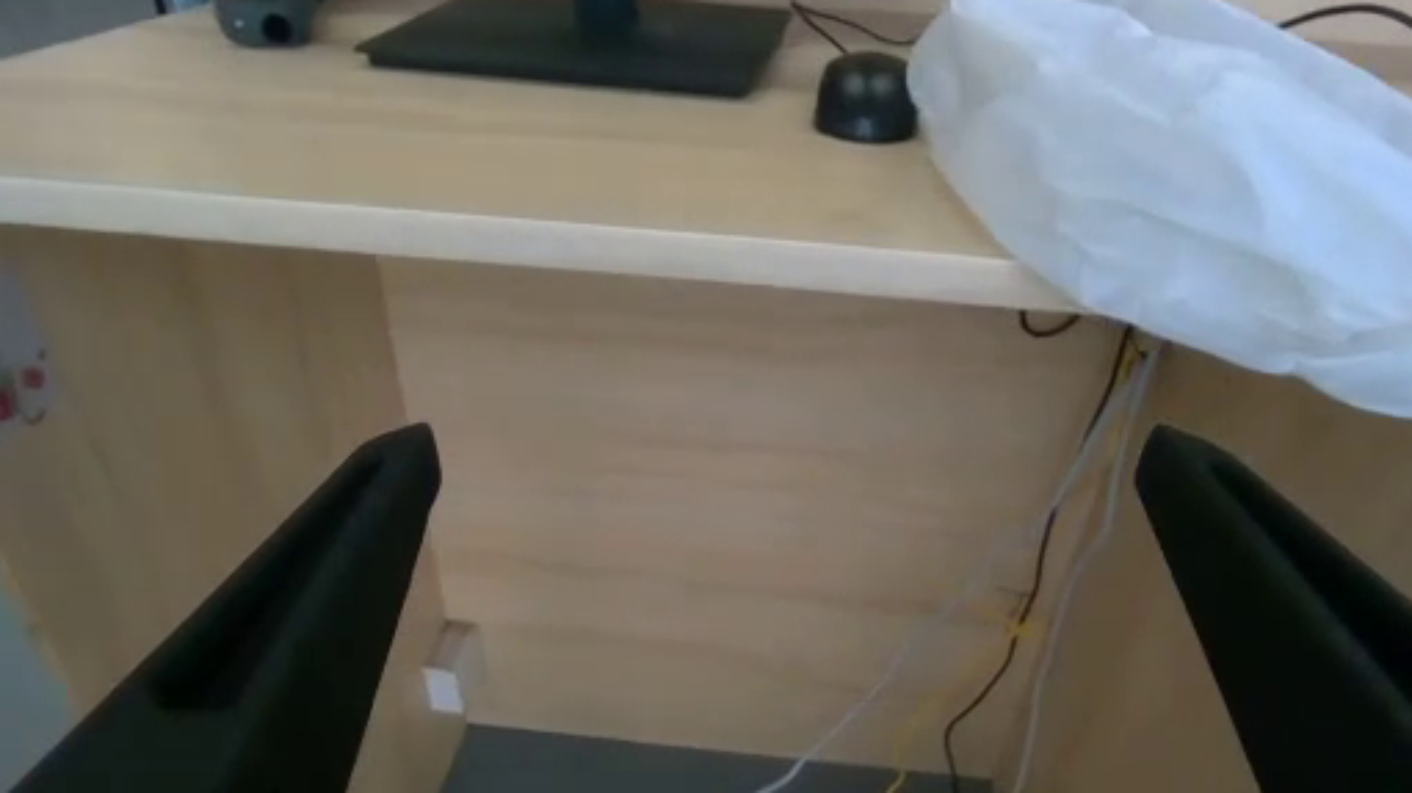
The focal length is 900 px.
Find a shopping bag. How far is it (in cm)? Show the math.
Location: (1255, 167)
Edge pixels: (1209, 352), (1319, 51)
Size in pixels = sqrt((1319 - 1209)^2 + (352 - 51)^2) = 320 px
True size ≈ 9.7 cm
Depth = focal length * true size / size in pixels = 900 * 9.7 / 320 = 27.3 cm
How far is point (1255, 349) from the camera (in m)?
0.273
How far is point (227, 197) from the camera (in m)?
0.348
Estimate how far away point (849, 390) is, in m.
0.875
